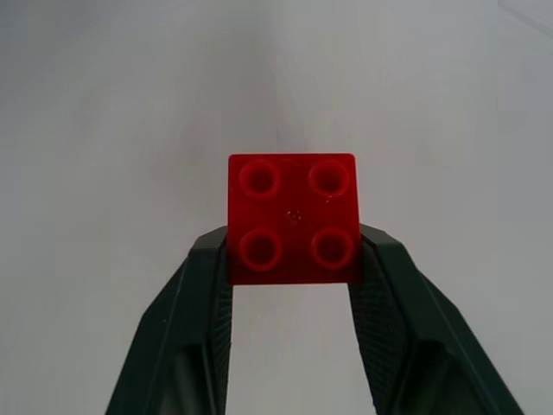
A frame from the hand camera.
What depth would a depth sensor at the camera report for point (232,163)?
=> Depth: 84 millimetres.
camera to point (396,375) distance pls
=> Depth: 63 millimetres.
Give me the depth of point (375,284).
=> Roughly 71 millimetres from the viewpoint.
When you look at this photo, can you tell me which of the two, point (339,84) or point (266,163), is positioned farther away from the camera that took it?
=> Point (339,84), by depth.
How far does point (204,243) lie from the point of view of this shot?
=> I'd say 78 millimetres.
